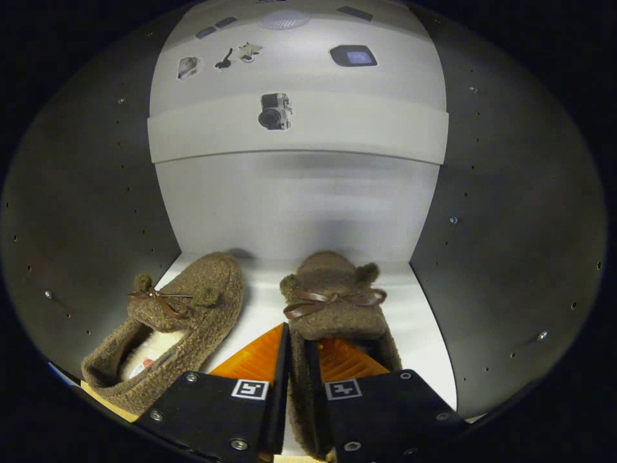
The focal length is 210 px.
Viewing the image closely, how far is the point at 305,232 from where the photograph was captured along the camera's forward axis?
24.4 centimetres

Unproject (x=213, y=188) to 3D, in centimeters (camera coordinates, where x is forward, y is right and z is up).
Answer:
(21.7, -10.7, 5.7)

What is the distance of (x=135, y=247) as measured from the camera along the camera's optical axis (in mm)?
180

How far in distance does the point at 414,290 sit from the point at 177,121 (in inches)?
14.18

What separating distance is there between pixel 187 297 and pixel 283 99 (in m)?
0.219

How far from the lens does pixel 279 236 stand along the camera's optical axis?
249 millimetres

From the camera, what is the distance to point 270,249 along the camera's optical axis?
26.0cm

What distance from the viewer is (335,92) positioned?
15.9cm

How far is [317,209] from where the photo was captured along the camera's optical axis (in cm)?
22.7

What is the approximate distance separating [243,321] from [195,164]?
201 millimetres

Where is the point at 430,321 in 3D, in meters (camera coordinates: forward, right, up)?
(0.181, 0.135, -0.110)

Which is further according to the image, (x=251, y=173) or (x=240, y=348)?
(x=251, y=173)

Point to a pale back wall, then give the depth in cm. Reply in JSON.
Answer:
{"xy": [294, 199], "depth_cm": 22.2}

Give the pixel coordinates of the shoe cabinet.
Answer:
(87, 211)

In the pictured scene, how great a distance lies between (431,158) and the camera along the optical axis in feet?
0.606

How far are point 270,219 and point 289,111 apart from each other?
0.136 m

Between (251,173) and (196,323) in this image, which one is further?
(251,173)

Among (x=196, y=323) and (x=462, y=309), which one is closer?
(x=196, y=323)

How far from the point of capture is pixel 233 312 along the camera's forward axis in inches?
6.44
